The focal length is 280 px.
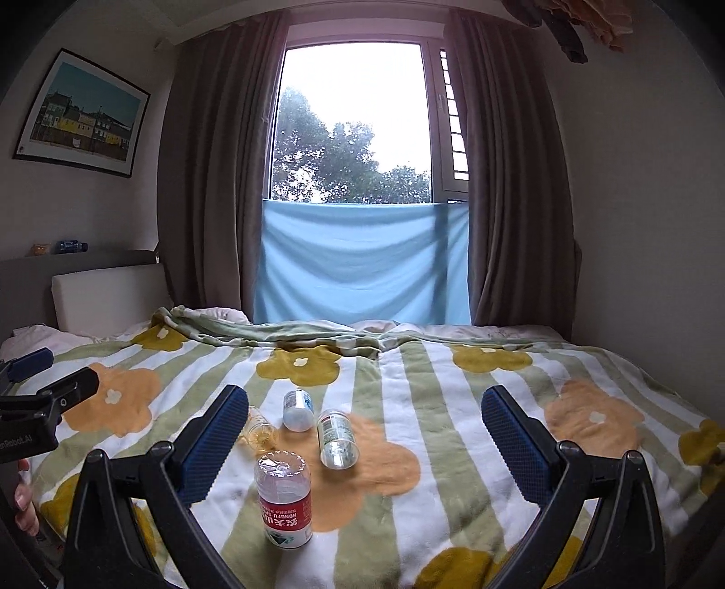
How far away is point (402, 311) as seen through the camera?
1.381 m

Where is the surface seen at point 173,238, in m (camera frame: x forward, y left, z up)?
(1.127, 0.946, 0.359)

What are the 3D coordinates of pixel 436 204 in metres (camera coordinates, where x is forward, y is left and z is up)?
(1.292, -0.365, 0.526)

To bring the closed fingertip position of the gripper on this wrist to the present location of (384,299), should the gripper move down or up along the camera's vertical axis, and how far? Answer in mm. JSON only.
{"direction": "up", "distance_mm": 87}

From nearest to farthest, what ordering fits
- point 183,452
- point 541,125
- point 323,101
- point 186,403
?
point 183,452 < point 186,403 < point 541,125 < point 323,101

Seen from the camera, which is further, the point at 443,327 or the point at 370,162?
the point at 370,162

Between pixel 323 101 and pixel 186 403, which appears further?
pixel 323 101

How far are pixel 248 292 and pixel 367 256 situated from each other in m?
0.605

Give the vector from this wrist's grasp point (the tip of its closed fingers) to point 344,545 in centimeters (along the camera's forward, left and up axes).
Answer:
(11.8, 2.3, -24.8)

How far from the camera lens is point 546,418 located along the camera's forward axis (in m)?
0.457

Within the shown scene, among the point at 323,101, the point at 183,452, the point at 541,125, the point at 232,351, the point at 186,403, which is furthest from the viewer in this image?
the point at 323,101

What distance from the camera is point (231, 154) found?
1.028 meters

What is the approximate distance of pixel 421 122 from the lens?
1236 millimetres

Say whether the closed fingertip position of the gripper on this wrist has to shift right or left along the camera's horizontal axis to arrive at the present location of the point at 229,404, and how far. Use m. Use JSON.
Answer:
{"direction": "left", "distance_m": 0.054}

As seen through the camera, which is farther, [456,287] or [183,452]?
[456,287]

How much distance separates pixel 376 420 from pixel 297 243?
1026mm

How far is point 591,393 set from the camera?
0.492 meters

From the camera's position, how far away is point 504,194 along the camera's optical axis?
1050 millimetres

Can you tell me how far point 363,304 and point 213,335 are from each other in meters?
0.729

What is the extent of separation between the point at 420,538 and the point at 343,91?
1765 millimetres

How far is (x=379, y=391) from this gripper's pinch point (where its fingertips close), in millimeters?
552

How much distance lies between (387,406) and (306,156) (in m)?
1.264

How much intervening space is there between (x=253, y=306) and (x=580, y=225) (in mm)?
1661

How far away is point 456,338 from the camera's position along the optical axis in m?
0.997

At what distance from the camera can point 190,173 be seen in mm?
1079

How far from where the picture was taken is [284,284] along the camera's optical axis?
1.370 m

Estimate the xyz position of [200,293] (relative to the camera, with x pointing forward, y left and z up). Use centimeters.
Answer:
(117.5, 77.9, 7.7)
